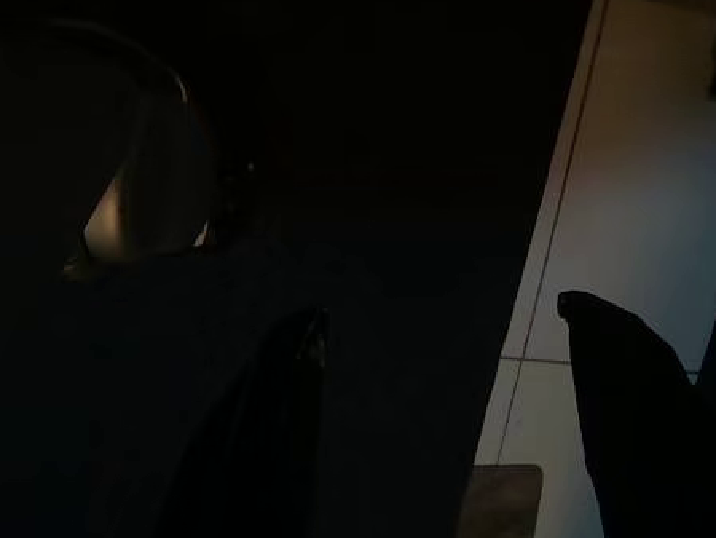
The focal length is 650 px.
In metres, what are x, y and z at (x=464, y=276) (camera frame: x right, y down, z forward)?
(0.116, 0.008, 0.697)

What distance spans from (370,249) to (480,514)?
1.215ft

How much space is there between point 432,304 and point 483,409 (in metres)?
0.15

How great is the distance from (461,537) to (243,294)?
0.41m

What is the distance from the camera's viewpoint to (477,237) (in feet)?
2.24

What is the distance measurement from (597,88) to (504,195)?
14.9 centimetres

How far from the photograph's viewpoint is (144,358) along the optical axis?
68.5cm

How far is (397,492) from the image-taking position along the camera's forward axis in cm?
77.3

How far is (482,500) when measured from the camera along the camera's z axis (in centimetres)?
79.6

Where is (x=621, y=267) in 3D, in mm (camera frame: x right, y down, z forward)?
(301, -2, 724)

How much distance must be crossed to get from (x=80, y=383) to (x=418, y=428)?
1.194 feet

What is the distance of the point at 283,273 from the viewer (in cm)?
66.9

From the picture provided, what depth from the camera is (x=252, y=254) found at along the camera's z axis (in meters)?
0.66

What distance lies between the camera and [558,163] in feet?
2.21

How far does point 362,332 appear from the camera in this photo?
0.70 meters

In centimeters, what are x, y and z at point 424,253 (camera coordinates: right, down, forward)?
(7.1, -1.7, 68.1)

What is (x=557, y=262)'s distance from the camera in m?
0.71

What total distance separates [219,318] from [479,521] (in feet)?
1.34
